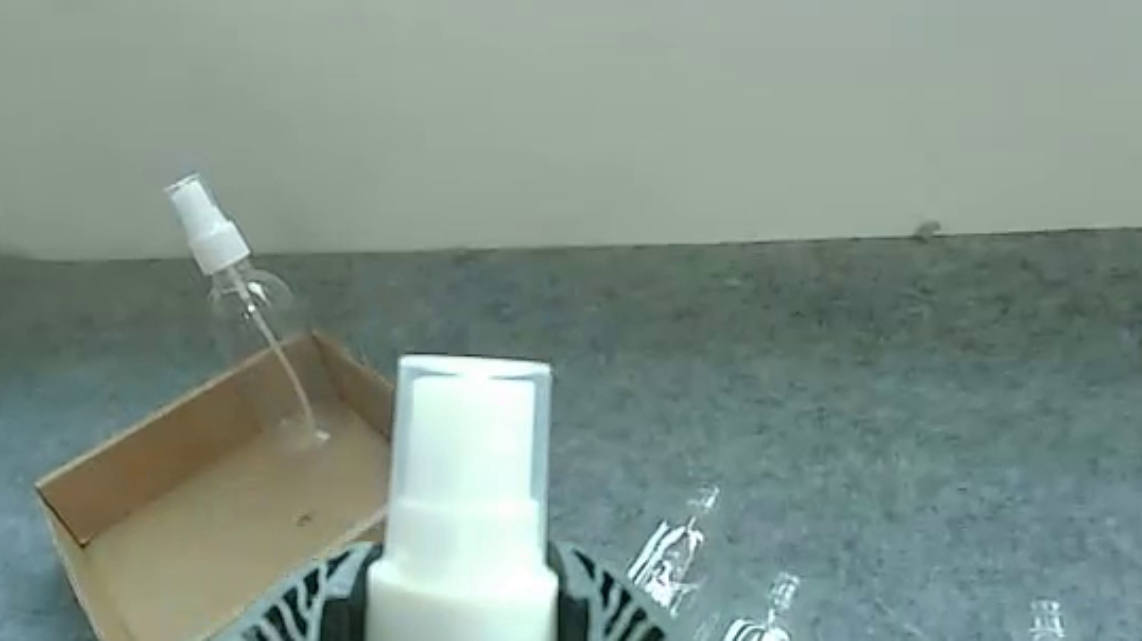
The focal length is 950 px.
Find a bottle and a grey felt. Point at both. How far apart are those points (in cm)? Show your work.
Bottle: pixel (253, 304), depth ≈ 43.0 cm
Grey felt: pixel (922, 421), depth ≈ 40.4 cm
Gap in the image plane ≈ 29.3 cm
Depth gap = 43.0 − 40.4 = 2.6 cm
Distance = √(gap in the image plane² + depth gap²) = √(29.3² + 2.6²) = 29.4 cm
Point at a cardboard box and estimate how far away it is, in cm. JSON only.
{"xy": [177, 521], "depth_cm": 46.3}
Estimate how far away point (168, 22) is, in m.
0.551
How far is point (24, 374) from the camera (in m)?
0.606
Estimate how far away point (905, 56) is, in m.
0.441
